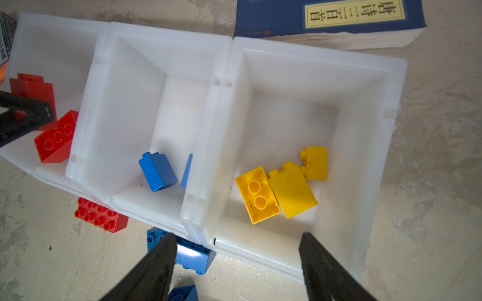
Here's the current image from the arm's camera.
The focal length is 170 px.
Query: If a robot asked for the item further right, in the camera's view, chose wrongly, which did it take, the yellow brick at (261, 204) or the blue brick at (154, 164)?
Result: The blue brick
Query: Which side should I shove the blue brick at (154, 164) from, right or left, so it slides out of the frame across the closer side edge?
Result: Right
